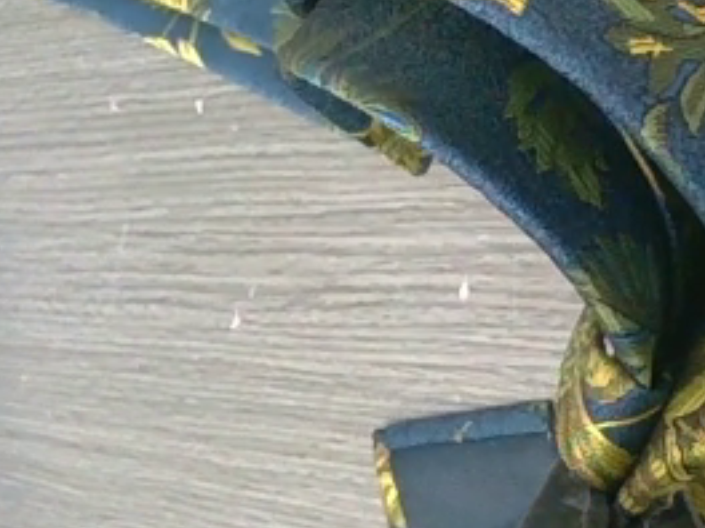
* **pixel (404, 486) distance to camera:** 27.8 centimetres
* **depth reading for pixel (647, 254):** 11.4 centimetres
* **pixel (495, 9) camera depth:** 10.5 centimetres
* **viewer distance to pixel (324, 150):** 29.1 centimetres
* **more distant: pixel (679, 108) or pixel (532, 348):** pixel (532, 348)
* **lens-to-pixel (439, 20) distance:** 11.7 centimetres
